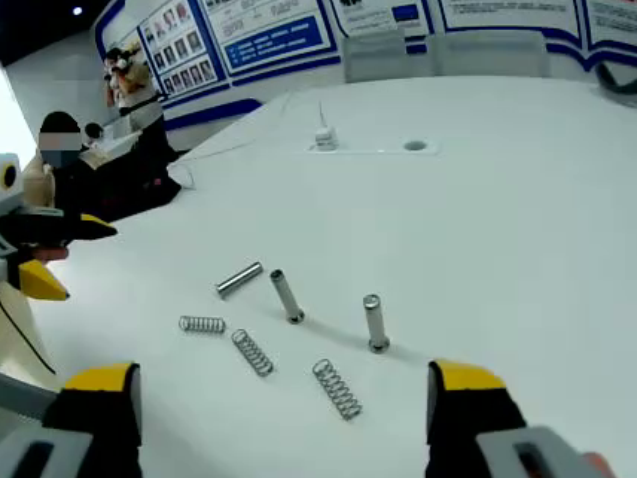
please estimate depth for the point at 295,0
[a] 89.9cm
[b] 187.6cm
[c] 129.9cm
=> b
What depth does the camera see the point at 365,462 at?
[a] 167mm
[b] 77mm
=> a
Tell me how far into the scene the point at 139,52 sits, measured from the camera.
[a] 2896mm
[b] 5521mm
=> a
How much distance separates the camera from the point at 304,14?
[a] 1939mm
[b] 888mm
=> a
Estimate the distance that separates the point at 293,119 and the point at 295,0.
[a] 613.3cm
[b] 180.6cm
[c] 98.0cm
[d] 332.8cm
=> b
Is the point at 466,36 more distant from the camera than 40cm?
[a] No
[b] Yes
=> b
